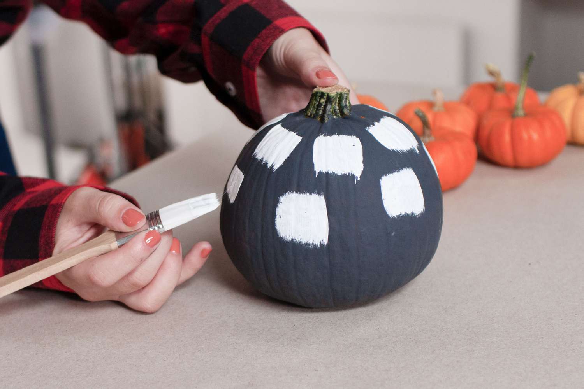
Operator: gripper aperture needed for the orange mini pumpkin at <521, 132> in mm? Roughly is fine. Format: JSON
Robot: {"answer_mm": 79}
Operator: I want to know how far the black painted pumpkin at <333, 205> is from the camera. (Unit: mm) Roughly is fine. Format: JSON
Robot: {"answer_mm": 580}
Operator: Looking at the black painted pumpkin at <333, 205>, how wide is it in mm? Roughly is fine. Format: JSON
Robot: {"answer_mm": 141}
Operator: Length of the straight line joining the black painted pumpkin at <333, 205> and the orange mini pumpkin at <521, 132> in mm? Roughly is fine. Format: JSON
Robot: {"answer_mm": 333}
